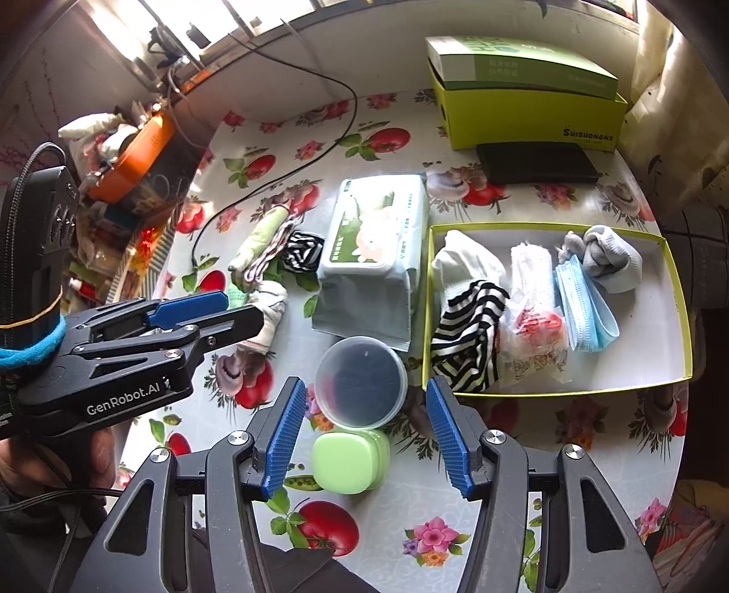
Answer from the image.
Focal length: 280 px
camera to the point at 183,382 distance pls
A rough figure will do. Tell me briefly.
Maybe 9cm.
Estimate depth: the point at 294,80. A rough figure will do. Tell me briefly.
Approximately 39cm.
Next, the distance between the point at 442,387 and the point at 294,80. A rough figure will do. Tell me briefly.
About 57cm, straight-line.
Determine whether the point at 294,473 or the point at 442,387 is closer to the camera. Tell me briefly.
The point at 442,387, it seems.
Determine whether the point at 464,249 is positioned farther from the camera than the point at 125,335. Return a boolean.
True
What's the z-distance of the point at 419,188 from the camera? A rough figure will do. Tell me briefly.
It's roughly 25cm from the lens.
